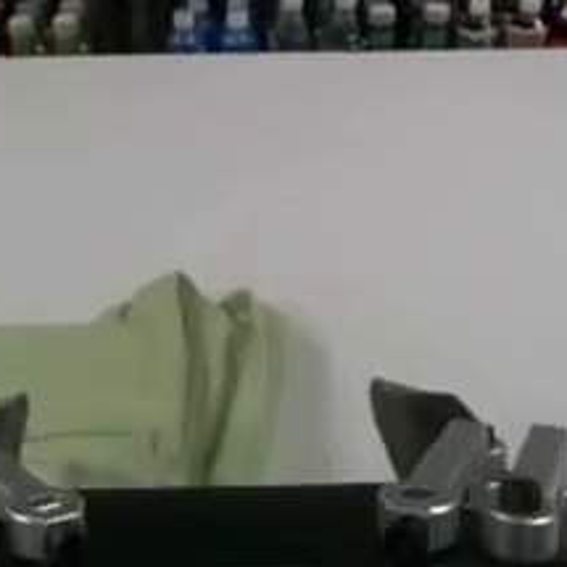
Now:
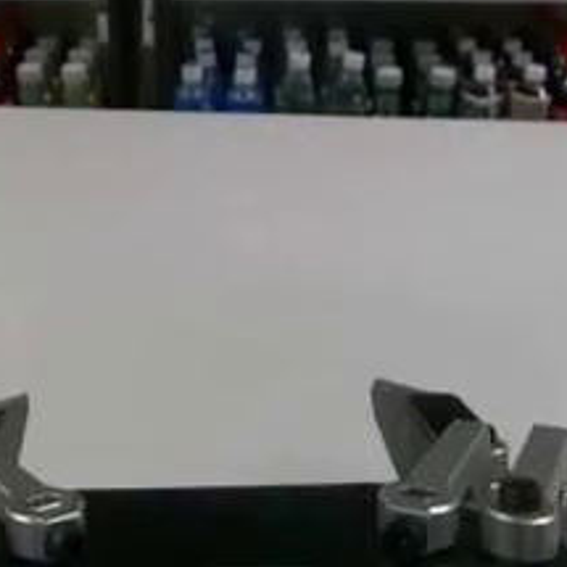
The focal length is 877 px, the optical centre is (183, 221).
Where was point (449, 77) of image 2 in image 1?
[444, 13]
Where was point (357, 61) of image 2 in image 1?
[349, 1]
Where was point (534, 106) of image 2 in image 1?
[530, 38]
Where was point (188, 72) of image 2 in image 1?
[180, 18]
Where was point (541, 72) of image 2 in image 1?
[537, 3]
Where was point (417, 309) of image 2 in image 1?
[396, 240]
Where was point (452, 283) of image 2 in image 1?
[431, 213]
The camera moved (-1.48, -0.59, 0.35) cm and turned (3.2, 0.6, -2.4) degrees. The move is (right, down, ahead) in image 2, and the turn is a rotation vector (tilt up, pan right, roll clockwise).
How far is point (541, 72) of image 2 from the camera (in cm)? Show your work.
Same point in image 1: (537, 3)
Lens distortion: small
With the camera's turn undone = (537, 3) rotated by (-3.2, -0.6, 2.4) degrees = (530, 70)
Parallax in x = 530 - 541 = -11 px
Pixels from centre = 530 - 183 = 347 px
Depth = (focal length × move right - pixels from centre × move ahead) / parallax = (877 × (-1.48) - 347 × 0.35) / (-11) = (-1297.96 - 121.45) / (-11) = -1419.41 / (-11) = 129.0 cm
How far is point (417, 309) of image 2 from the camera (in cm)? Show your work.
Same point in image 1: (396, 240)
Lens distortion: small
With the camera's turn undone = (396, 240) rotated by (-3.2, -0.6, 2.4) degrees = (385, 298)
Parallax in x = 385 - 417 = -32 px
Pixels from centre = 385 - 183 = 202 px
Depth = (focal length × move right - pixels from centre × move ahead) / parallax = (877 × (-1.48) - 202 × 0.35) / (-32) = (-1297.96 - 70.7) / (-32) = -1368.66 / (-32) = 42.8 cm
